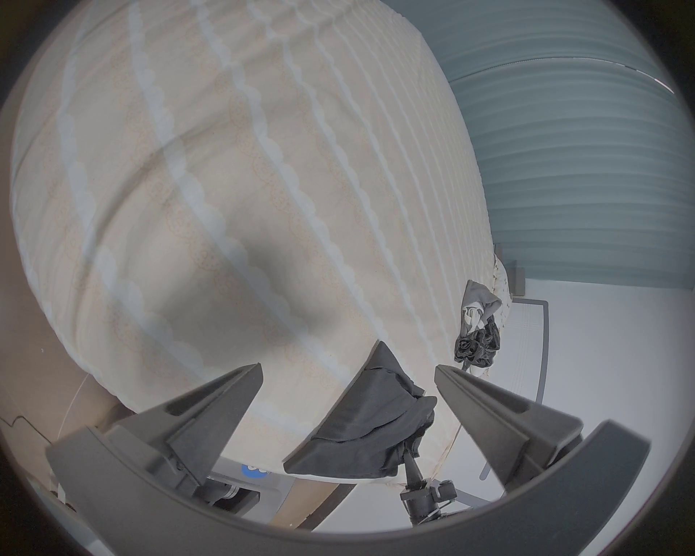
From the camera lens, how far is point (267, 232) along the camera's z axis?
0.472 feet

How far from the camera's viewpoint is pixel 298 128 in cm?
15.2

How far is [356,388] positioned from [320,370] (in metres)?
0.062

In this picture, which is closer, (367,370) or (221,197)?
(221,197)

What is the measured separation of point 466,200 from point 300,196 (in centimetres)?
66.5

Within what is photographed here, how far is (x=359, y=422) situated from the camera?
19.9 centimetres

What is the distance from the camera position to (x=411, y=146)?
0.976 ft

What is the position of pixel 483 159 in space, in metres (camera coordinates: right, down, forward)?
(0.980, -0.847, 1.006)

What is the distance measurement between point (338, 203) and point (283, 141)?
8.3cm

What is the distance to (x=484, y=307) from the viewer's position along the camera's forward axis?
1.736ft

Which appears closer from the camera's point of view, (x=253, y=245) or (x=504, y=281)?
(x=253, y=245)

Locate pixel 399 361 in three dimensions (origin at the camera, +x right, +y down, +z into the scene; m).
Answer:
(0.090, 0.139, 0.293)

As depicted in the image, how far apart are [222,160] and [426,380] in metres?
0.513

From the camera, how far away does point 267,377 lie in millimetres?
145

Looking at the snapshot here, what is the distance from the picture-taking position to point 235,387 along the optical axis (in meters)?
0.065

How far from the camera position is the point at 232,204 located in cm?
12.3

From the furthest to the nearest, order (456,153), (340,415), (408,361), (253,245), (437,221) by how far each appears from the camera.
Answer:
(456,153) > (437,221) > (408,361) > (340,415) > (253,245)

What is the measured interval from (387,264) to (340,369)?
0.486 feet

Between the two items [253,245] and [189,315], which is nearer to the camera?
[189,315]

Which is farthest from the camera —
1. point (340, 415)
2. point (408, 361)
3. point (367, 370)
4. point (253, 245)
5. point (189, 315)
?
point (408, 361)

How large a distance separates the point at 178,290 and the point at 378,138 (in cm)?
29.6

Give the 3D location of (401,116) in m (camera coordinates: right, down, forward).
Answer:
(0.104, -0.305, 0.276)

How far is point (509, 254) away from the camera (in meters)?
1.372
